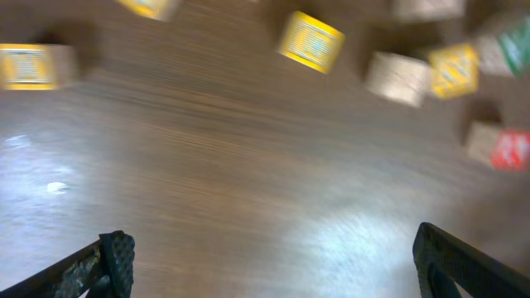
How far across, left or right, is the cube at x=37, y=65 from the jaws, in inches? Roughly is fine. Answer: left by 6 in
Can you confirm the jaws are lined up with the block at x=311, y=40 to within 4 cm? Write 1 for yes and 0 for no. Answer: 0
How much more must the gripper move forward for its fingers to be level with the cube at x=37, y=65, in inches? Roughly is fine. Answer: ~5 in
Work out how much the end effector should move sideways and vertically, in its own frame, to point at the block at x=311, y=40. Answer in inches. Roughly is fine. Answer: right by 1 in / up by 2 in
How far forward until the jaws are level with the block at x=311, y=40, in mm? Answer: ~132 mm
